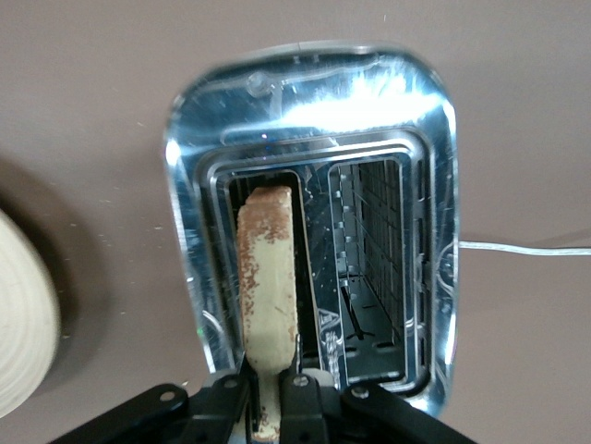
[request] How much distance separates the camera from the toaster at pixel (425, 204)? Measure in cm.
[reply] Around 19.2 cm
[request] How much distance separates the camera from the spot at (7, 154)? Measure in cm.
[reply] Around 34.4 cm
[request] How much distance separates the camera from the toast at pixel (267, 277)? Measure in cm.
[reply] Around 12.8 cm
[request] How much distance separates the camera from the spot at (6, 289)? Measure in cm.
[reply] Around 35.5 cm
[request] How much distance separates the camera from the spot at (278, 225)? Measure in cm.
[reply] Around 12.9 cm
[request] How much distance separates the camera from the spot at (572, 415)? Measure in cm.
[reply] Around 47.2 cm
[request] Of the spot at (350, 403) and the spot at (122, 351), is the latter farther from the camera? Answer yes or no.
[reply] Yes
